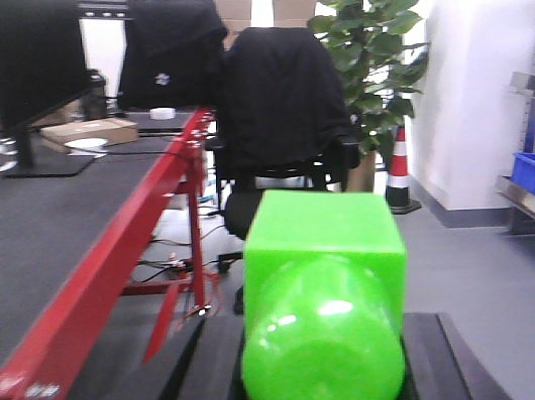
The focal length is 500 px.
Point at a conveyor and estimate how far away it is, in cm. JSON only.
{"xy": [62, 228], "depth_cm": 98.4}
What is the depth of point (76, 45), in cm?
149.3
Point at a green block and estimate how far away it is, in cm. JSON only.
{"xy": [325, 278], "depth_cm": 9.1}
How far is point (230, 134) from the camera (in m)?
2.27
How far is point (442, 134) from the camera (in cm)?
284.2
